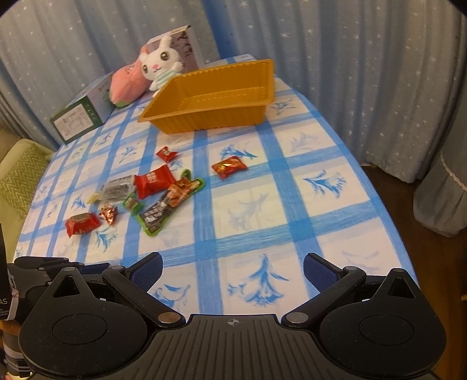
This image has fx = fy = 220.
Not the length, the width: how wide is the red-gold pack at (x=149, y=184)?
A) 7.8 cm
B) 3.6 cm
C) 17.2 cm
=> B
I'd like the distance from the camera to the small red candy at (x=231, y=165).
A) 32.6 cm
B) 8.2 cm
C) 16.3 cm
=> A
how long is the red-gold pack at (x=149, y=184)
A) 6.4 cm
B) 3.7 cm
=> A
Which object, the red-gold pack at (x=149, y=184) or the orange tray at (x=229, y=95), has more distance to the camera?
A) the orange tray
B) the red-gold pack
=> A
